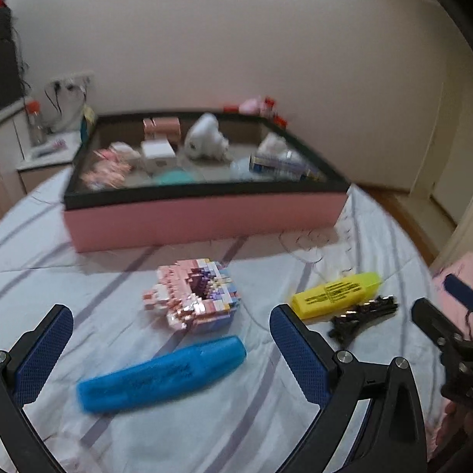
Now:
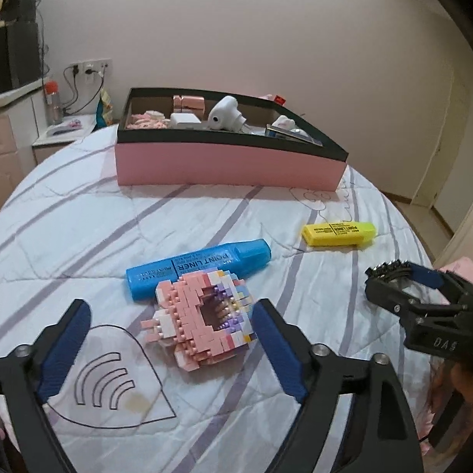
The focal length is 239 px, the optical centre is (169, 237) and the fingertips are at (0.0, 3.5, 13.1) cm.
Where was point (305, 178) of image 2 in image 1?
[298, 219]
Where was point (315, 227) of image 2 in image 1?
[306, 297]
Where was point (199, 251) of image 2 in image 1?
[156, 359]
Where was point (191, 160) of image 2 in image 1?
[154, 220]
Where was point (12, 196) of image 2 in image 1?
out of view
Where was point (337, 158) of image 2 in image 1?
[336, 191]
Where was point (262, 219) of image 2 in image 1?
[241, 291]
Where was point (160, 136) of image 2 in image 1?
[115, 198]
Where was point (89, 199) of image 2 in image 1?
[43, 276]
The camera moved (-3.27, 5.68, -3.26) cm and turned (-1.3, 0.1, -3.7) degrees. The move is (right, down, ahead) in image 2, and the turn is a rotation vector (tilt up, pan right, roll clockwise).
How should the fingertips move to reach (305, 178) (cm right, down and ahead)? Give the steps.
Same point in image 1: (298, 219)
Lens distortion: too large to triangulate
Depth ~ 24.4 cm
Right of the camera ~ 16.3 cm
Down from the camera ~ -7.0 cm
Offset = (right, down, depth) - fingertips = (16.3, -7.0, 24.4) - (0.0, 3.5, 13.1) = (16.3, -10.5, 11.3) cm
Would the fingertips close on that exact spot? no
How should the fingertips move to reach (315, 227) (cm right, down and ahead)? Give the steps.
Same point in image 1: (306, 297)
Lens distortion: too large to triangulate
Depth ~ 18.7 cm
Right of the camera ~ 13.2 cm
Down from the camera ~ -0.9 cm
Offset = (right, down, depth) - fingertips = (13.2, -0.9, 18.7) - (0.0, 3.5, 13.1) = (13.2, -4.4, 5.6) cm
Would the fingertips close on that exact spot? no
